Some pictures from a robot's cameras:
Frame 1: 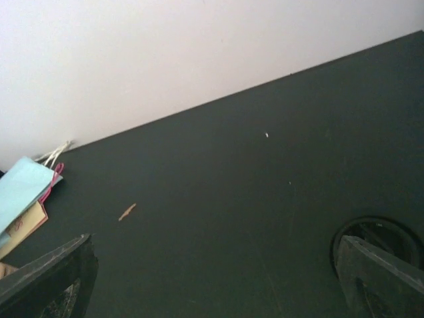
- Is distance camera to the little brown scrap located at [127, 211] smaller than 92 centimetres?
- yes
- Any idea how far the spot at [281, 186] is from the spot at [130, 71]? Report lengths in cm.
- about 40.1 centimetres
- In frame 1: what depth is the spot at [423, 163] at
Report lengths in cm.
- about 32.5 centimetres
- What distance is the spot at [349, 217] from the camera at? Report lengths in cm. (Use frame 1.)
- about 31.8 centimetres
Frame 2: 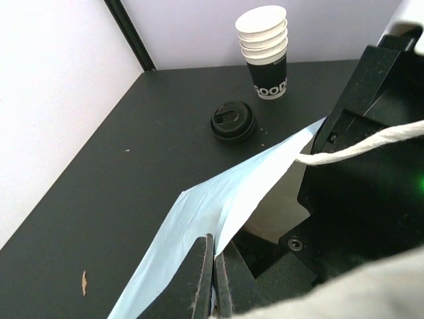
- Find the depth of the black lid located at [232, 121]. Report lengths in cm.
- about 48.9 centimetres
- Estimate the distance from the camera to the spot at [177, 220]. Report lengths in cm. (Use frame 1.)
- about 41.6 centimetres
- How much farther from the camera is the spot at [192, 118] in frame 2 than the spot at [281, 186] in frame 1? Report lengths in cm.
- 21.7 centimetres
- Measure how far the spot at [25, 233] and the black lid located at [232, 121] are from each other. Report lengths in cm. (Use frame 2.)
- about 48.3 centimetres
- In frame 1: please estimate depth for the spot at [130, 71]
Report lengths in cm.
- about 56.1 centimetres
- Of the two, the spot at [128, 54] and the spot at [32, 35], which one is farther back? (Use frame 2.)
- the spot at [128, 54]
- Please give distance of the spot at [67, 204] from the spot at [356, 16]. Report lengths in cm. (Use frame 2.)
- about 72.8 centimetres
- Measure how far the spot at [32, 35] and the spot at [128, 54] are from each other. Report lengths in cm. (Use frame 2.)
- about 27.8 centimetres
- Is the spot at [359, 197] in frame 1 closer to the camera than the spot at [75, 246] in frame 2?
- yes
